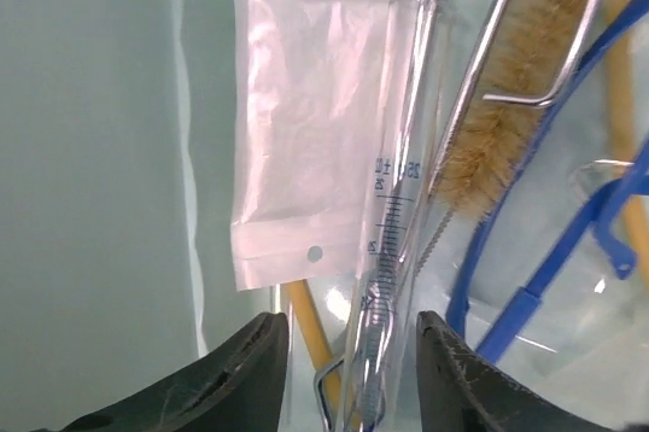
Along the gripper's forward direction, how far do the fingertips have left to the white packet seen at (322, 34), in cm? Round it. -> ~6 centimeters
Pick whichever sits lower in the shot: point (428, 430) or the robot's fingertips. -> point (428, 430)
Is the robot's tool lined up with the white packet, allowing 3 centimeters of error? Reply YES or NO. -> NO
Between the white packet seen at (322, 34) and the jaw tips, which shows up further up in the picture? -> the white packet seen at (322, 34)
